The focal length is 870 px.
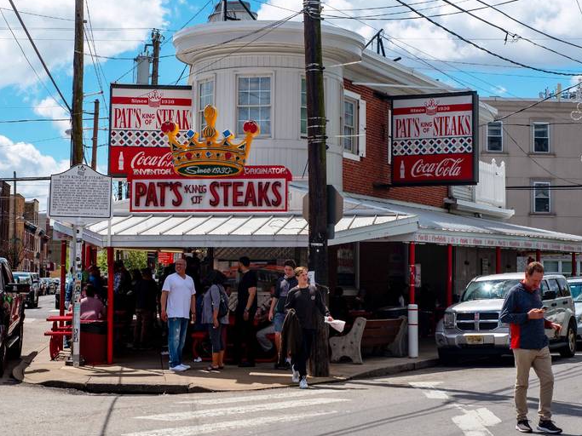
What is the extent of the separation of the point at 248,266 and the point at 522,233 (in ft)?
34.0

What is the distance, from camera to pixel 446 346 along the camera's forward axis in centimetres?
1632

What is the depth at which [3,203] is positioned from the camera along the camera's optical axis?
3070 inches

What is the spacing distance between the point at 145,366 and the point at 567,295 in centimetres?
896

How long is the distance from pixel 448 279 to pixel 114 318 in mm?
7346

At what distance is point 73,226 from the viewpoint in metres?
14.8

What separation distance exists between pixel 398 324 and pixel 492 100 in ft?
101

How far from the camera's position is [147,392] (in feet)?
41.2

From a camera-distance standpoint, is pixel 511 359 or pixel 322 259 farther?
pixel 511 359

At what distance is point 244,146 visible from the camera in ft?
57.4

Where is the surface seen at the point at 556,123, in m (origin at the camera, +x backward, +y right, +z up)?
(-46.20, 14.11, 5.06)

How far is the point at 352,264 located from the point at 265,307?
5751 millimetres

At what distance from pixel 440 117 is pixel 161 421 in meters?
13.9

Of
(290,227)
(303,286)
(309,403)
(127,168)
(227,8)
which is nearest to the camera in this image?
(309,403)

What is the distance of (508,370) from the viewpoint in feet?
50.0

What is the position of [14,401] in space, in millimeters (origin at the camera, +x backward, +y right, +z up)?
(-10900, -3482, -2309)

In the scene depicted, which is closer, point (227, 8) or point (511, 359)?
point (511, 359)

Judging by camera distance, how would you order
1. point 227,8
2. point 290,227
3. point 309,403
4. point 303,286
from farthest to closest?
point 227,8 > point 290,227 > point 303,286 > point 309,403

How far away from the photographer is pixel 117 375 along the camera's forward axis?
1364cm

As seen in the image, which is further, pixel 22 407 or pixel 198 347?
pixel 198 347

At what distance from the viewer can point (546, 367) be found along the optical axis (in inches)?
351

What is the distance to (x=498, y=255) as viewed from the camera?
73.9 ft

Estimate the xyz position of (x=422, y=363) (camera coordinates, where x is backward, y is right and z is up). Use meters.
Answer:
(-16.36, 2.48, -2.74)
